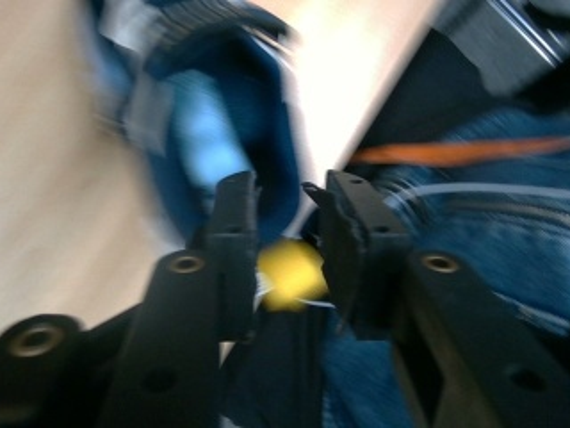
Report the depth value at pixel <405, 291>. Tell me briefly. Looks like 79 millimetres.
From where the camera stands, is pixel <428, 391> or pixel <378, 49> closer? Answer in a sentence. That would be pixel <428, 391>.
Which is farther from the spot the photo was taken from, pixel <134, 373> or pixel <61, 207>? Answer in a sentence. It's pixel <61, 207>.
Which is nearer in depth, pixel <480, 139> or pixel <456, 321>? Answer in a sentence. The closer one is pixel <456, 321>.
